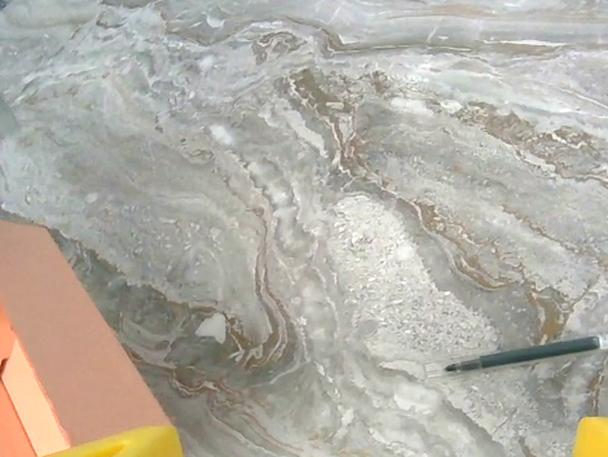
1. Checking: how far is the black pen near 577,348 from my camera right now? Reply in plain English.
It's about 25.7cm away.
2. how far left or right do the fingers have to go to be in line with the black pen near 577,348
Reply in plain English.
It's 10.5cm to the right.
